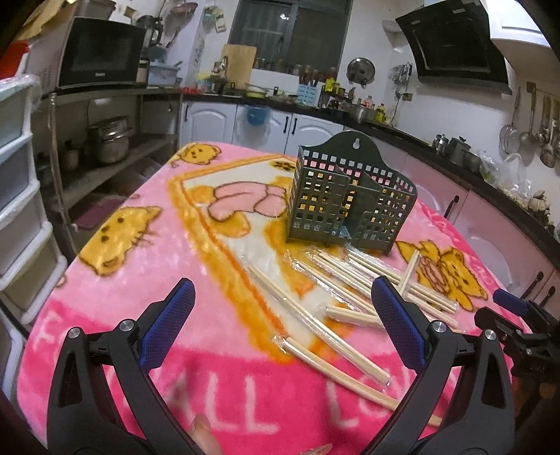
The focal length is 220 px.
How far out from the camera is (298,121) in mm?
1469

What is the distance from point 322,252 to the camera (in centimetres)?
28.8

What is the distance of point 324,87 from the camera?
1.738 meters

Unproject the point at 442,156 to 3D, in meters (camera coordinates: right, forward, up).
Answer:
(0.962, 0.960, 0.394)

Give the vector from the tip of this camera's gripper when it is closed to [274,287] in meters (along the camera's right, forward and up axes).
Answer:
(-0.006, 0.094, -0.034)

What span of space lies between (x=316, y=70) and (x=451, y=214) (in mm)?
1910

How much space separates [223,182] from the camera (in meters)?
0.432

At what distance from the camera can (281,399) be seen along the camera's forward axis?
12.3cm

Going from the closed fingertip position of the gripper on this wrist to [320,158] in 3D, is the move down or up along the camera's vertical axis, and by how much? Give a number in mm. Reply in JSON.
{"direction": "up", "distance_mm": 133}

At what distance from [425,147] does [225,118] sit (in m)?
1.378

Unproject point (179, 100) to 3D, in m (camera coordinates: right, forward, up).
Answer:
(-0.728, 1.265, 0.893)

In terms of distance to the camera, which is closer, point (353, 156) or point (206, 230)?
point (206, 230)

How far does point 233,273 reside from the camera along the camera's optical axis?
0.231m

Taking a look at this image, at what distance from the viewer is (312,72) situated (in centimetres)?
173.0

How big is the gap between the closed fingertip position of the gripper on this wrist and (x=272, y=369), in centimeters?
8.6

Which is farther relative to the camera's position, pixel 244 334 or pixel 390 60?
pixel 390 60

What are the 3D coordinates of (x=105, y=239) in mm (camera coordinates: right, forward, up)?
(-234, 220, -23)

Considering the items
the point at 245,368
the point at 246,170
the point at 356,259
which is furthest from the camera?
the point at 246,170

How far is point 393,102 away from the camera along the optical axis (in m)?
1.620

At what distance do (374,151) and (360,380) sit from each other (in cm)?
31.2

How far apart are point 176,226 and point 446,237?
57.9 cm

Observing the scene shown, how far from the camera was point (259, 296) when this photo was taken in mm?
211

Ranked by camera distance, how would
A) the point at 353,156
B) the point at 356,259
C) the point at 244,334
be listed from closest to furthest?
1. the point at 244,334
2. the point at 356,259
3. the point at 353,156

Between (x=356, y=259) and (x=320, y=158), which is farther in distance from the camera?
(x=320, y=158)

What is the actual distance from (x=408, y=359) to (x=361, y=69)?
2.356 m

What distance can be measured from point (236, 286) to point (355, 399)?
0.532ft

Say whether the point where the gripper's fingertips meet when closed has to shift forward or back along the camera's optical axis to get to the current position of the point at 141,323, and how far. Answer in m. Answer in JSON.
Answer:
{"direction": "back", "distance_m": 0.064}
